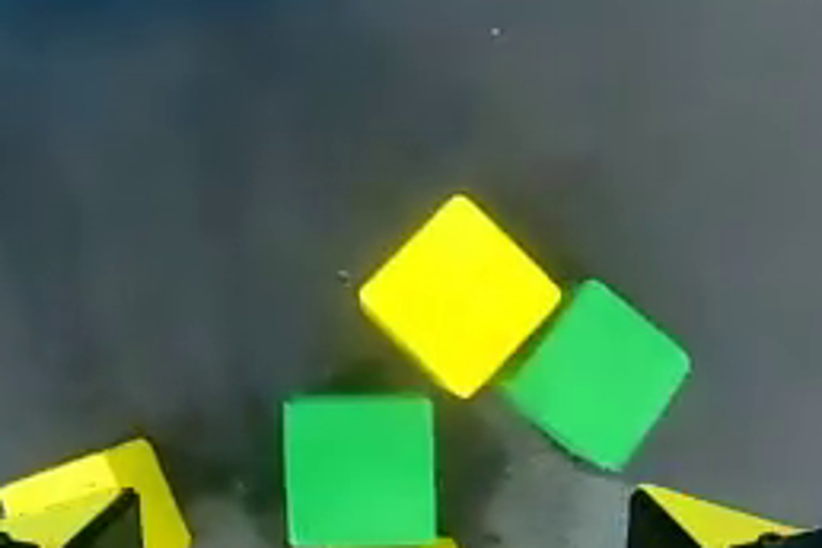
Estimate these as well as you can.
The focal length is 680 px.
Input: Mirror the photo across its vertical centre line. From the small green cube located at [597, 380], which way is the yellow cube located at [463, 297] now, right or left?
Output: right
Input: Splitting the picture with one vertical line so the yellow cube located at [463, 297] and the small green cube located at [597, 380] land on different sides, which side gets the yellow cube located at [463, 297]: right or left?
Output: left
